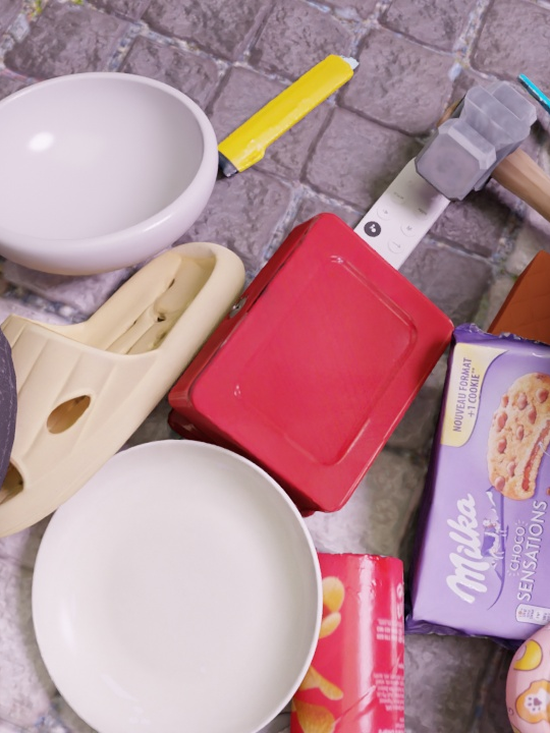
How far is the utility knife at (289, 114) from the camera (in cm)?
72.1
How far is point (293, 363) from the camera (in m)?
0.538
